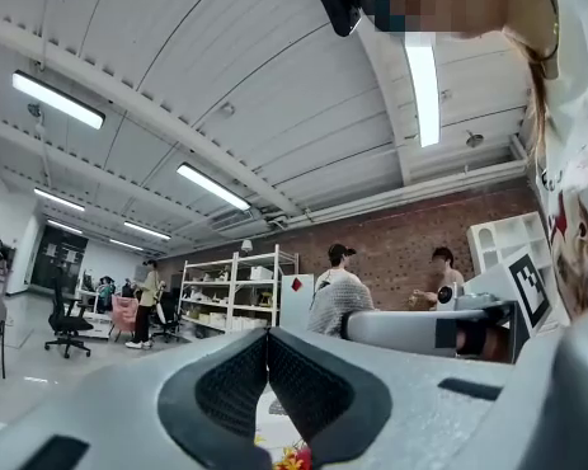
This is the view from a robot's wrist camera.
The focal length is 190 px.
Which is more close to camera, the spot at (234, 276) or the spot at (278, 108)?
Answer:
The spot at (278, 108)
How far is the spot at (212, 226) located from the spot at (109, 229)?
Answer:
Approximately 3.31 metres
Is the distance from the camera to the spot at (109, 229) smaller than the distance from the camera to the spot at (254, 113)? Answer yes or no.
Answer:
No
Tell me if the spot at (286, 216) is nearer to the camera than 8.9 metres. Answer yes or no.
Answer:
Yes
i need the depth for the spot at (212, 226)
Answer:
Approximately 4.16 metres
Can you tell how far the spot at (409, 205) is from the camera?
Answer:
Approximately 2.88 metres
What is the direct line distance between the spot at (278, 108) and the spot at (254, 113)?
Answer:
Approximately 0.27 metres
